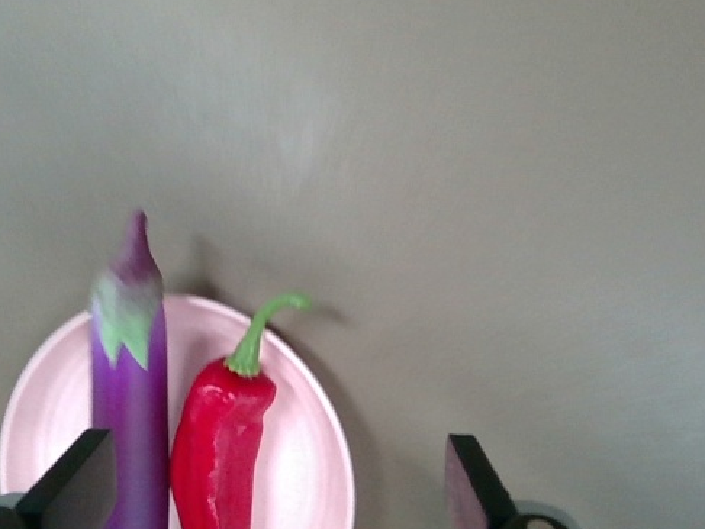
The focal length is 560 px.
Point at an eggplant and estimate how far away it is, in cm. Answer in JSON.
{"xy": [132, 436], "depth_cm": 27.0}
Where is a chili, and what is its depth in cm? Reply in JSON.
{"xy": [218, 473], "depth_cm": 27.9}
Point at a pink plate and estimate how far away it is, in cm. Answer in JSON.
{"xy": [312, 478], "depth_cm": 30.6}
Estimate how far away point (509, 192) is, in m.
0.293
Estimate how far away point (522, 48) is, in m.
0.290
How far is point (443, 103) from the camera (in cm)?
29.9
